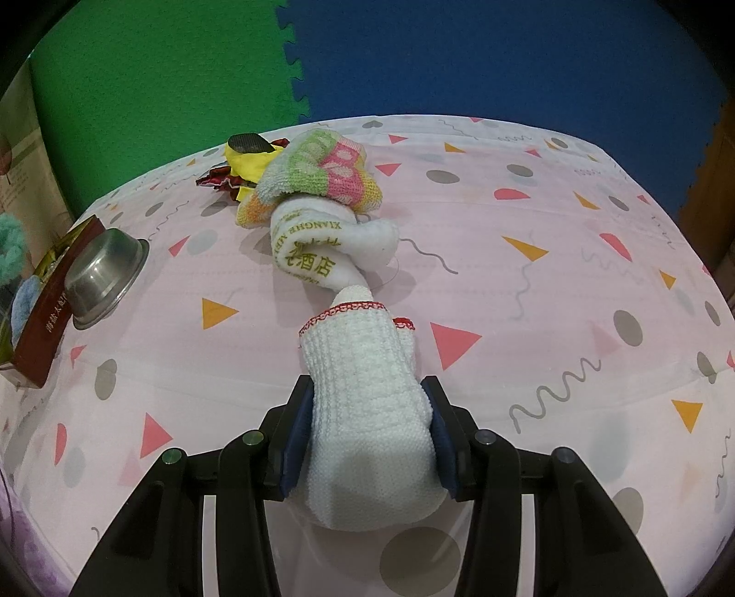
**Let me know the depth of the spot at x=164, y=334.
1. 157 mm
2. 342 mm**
1

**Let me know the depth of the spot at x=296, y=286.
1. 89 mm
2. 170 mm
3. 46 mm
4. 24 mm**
2

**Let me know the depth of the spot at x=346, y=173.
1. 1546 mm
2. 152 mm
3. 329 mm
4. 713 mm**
2

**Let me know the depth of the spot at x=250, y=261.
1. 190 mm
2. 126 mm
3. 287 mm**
1

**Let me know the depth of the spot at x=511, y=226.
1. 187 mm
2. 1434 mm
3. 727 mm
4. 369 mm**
1

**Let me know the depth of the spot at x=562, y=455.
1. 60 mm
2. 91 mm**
1

